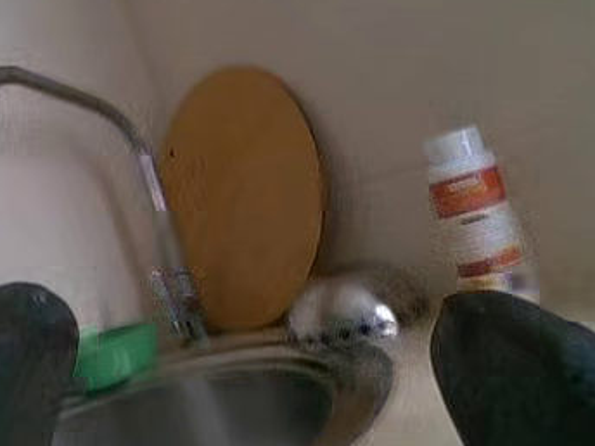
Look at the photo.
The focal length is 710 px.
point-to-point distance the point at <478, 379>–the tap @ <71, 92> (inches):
29.2
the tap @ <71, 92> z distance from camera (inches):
30.0
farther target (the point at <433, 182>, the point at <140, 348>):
point at <140, 348>
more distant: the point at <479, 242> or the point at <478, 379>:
point at <479, 242>
